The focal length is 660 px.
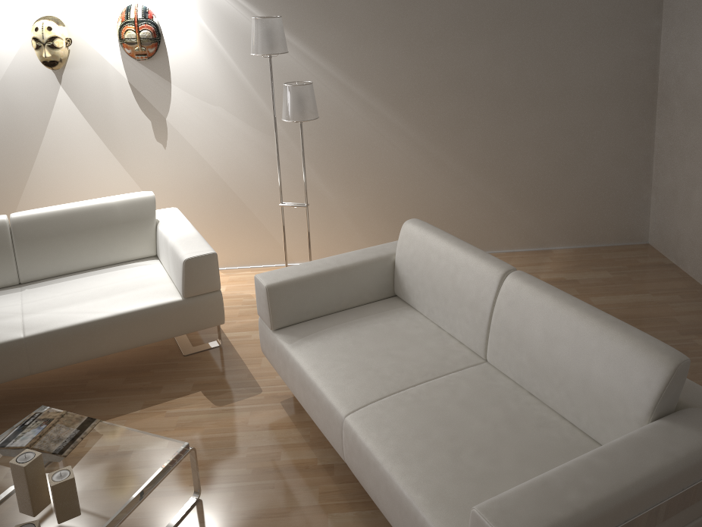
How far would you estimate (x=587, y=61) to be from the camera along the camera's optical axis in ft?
13.4

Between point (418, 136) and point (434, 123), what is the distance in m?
0.13

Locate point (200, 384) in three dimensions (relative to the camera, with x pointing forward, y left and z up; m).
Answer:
(3.30, 0.71, -0.56)

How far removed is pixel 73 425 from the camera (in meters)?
2.55

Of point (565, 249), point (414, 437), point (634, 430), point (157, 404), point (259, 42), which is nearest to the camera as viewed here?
point (634, 430)

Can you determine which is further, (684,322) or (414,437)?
(684,322)

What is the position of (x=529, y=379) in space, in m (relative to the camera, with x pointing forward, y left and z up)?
(2.36, -0.61, -0.39)

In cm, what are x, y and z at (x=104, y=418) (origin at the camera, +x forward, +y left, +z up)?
(309, 108, -67)

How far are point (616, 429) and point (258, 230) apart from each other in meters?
2.89

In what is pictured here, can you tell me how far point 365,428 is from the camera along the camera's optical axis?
228 cm

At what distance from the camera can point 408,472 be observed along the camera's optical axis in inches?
81.7

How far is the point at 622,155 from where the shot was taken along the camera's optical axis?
4337 millimetres

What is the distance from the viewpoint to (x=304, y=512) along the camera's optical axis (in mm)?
2506

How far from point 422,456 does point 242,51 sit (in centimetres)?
281

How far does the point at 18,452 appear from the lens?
2.46 metres

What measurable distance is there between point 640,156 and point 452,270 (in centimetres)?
233

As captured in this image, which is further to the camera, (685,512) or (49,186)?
(49,186)

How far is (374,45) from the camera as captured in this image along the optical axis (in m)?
4.01

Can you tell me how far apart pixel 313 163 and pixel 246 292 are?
921mm

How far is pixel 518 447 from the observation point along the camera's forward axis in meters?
2.12

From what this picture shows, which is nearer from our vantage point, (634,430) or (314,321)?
(634,430)

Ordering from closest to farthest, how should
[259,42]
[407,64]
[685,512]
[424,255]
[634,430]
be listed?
[685,512], [634,430], [424,255], [259,42], [407,64]

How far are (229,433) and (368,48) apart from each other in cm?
238
